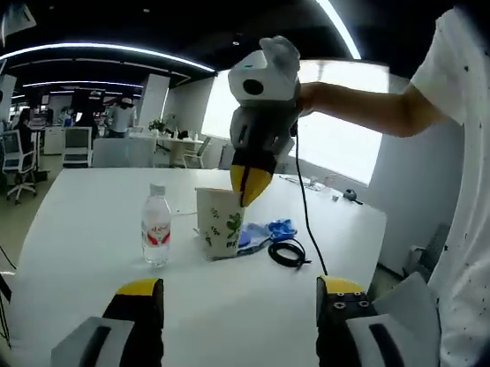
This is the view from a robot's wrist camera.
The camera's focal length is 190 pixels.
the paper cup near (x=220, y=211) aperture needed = 5.3 cm
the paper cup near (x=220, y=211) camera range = 20.7 cm
